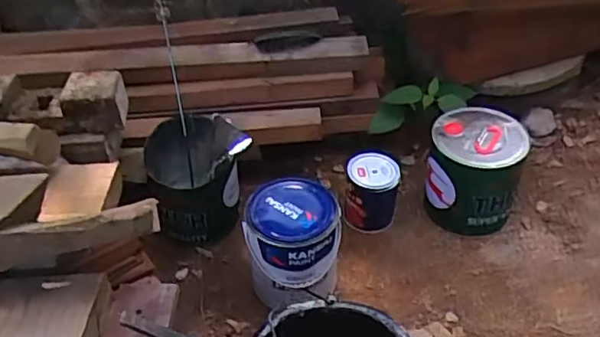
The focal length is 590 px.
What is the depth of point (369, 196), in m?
1.17
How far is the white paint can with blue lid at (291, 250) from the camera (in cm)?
108.9
